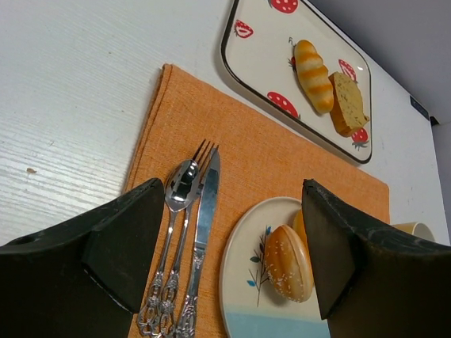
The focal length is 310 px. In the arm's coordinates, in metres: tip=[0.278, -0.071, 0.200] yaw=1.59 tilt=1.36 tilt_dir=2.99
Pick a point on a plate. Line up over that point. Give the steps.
Plate: pixel (254, 312)
Going straight down, the gripper lands at: (109, 231)
Error right in the image ≈ 0.165 m
Error up in the image ≈ -0.070 m
Image right, in the arm's axes = (cos(yaw), sin(yaw)) = (cos(1.59), sin(1.59)) = (-0.019, 1.000)
Image up, in the arm's axes = (-sin(yaw), cos(yaw)) = (-1.000, -0.019)
Move = error right × image right + error up × image up = 0.165 × (-0.019, 1.000) + (-0.070) × (-1.000, -0.019) = (0.067, 0.166) m
Target = tip + move = (0.278, -0.071) + (0.067, 0.166) = (0.345, 0.095) m
Length of the move = √(0.067² + 0.166²) = 0.179 m
Lined up to begin with (within 0.02 m)? 0.179 ≥ 0.02, so no
